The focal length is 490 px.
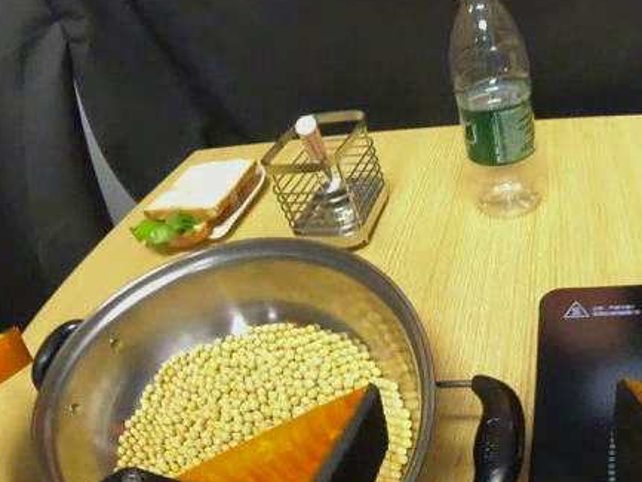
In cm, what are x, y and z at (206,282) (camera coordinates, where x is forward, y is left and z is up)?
(36.9, 9.2, -3.8)

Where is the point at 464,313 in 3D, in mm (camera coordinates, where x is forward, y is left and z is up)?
(324, -100, -60)

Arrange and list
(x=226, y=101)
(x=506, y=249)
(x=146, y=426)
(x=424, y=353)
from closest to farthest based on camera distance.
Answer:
1. (x=424, y=353)
2. (x=146, y=426)
3. (x=506, y=249)
4. (x=226, y=101)

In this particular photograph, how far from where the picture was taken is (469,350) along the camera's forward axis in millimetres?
297

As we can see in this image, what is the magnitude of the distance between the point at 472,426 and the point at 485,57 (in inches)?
11.49

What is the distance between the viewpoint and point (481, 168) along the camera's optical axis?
0.372m

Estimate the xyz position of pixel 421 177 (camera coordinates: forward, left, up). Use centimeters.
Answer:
(49.3, -10.7, 7.7)

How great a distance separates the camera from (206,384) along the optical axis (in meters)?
0.334

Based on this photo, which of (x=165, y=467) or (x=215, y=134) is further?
(x=215, y=134)

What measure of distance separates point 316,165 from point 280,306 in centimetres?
12.7

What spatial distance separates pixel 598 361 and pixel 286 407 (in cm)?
19.6

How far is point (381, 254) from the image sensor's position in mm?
413

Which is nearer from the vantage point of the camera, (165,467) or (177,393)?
(165,467)

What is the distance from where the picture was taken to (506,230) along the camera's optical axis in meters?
0.379

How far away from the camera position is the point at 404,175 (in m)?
0.508

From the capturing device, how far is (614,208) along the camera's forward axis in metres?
0.345

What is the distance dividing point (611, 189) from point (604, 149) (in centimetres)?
8.6

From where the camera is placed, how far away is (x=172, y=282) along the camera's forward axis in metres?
0.368

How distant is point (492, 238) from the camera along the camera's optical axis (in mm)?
378

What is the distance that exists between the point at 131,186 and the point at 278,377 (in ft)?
2.770

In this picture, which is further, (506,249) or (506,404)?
(506,249)

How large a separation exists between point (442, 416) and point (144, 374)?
0.233m

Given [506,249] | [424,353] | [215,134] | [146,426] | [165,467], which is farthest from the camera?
[215,134]
